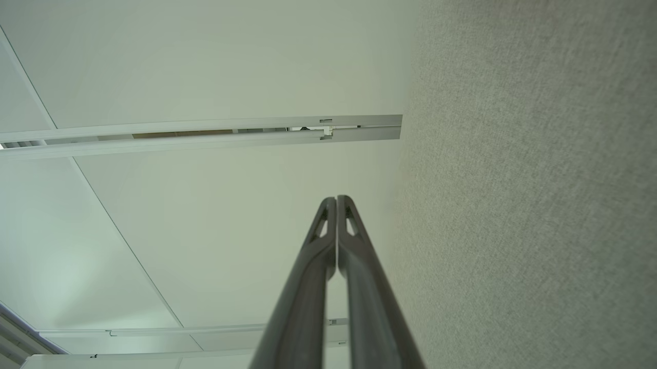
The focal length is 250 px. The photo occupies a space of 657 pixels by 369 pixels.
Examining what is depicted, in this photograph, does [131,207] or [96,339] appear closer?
[131,207]

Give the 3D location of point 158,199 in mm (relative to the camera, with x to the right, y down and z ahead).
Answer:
(-574, 56, 840)

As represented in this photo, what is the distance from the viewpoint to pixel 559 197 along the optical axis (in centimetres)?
13.7

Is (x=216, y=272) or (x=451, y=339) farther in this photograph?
(x=216, y=272)

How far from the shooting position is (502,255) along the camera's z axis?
182 millimetres

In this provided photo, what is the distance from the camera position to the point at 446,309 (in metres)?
0.264

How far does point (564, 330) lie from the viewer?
0.137m

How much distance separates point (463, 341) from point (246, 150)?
692mm

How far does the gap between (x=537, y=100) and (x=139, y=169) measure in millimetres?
955

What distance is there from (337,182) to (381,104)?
0.277m

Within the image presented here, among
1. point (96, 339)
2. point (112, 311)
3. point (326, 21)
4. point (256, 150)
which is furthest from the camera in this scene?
point (96, 339)

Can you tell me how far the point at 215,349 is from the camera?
1.354 m

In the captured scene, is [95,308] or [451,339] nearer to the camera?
[451,339]

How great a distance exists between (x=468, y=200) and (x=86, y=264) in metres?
1.369

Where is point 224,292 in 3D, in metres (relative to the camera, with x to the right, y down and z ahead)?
(-0.464, 0.487, 1.112)

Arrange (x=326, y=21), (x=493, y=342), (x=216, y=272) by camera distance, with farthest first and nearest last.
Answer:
(x=216, y=272) → (x=326, y=21) → (x=493, y=342)

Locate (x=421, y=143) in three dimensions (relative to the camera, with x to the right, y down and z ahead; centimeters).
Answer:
(11.6, -5.0, 31.6)

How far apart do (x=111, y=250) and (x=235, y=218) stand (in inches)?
20.51

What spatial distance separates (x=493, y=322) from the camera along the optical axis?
0.194 m

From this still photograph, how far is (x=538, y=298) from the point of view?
15.3 centimetres

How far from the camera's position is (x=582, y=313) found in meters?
0.127

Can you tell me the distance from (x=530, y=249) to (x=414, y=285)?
22.5cm

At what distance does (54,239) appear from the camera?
2.941 ft
